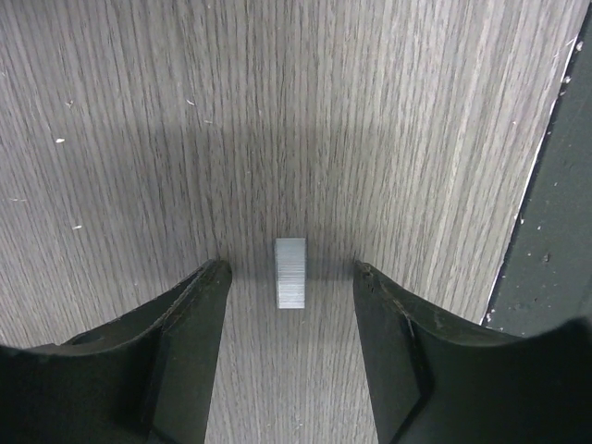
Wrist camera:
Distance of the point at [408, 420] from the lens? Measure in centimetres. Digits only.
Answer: 8.0
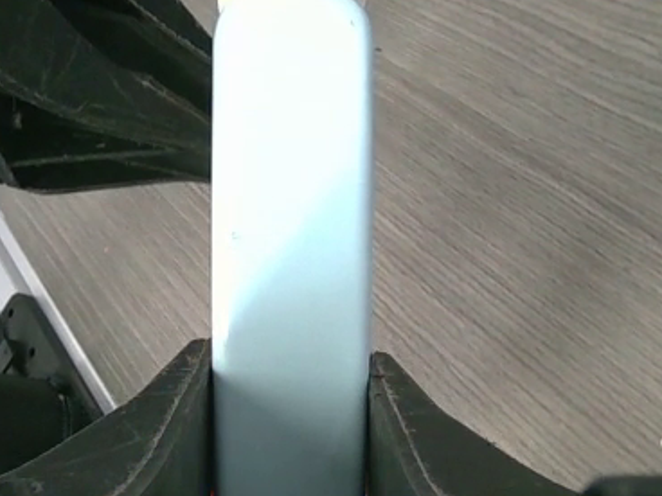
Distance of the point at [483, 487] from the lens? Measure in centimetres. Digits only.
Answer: 7.6
